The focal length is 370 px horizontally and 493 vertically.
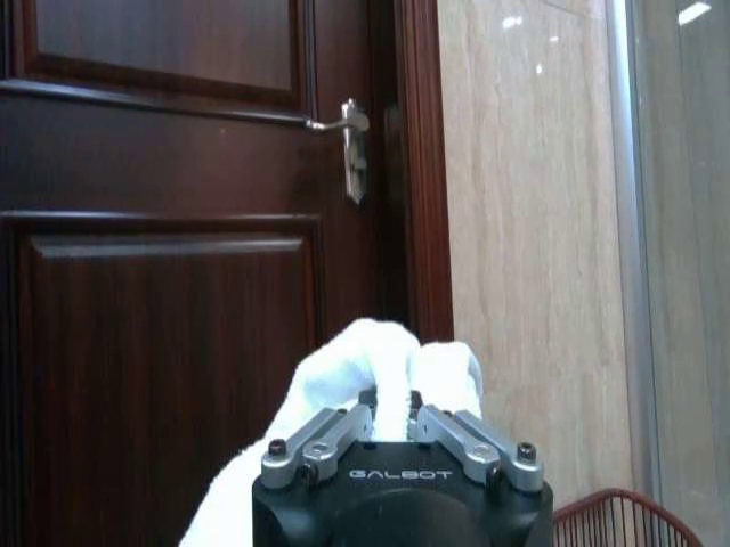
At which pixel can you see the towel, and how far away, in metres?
(382,364), 0.212 metres

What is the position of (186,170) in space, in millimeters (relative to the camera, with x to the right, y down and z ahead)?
(-286, -130, 579)

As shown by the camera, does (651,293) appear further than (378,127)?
Yes

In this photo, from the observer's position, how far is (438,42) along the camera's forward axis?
64.4 cm

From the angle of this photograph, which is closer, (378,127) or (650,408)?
(378,127)

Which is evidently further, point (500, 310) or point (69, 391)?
point (500, 310)

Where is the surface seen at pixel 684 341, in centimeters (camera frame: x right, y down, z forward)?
(65.1, 9.3, 75.4)

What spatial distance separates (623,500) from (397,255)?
0.616 meters

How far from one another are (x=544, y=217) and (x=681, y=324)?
335mm

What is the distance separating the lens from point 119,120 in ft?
1.789

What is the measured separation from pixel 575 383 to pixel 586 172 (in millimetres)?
343

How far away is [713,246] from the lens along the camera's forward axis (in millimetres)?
711

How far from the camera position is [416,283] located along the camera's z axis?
2.032 ft

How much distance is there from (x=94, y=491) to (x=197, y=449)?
13.6 centimetres

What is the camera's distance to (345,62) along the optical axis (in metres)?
0.689

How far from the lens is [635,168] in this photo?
2.680 feet

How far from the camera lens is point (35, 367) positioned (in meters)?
0.496

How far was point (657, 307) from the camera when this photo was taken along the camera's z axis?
797mm
